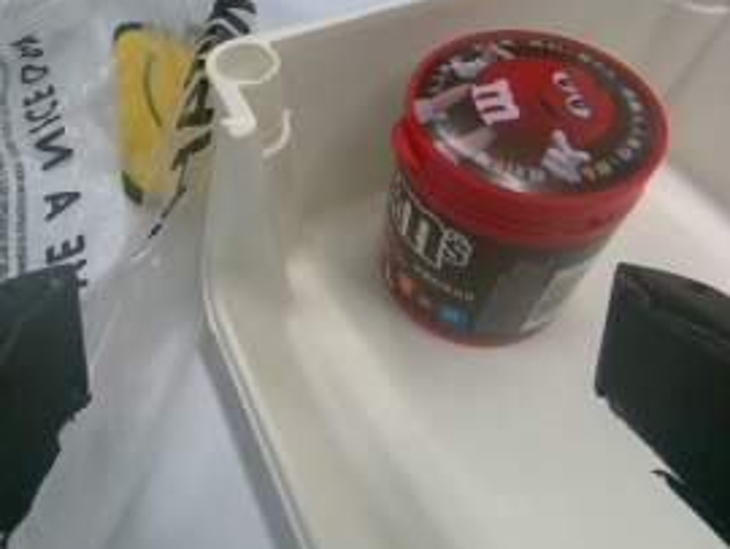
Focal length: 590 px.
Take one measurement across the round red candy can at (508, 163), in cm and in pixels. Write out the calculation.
Real span ≈ 9.3 cm
Edges: (415, 320), (580, 44)
Apparent span = √((580 − 415)² + (320 − 44)²) = 322 px
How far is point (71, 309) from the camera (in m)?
0.08
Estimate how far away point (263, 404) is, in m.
0.15
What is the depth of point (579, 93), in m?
0.15
